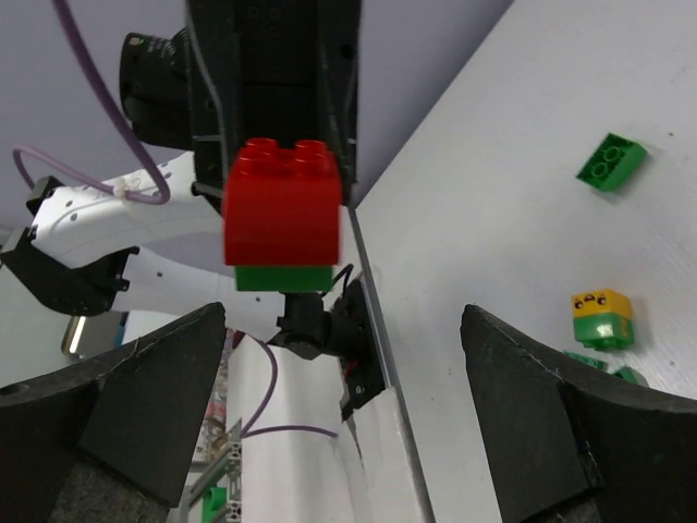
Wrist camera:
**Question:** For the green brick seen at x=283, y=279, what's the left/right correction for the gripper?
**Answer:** left by 0.6in

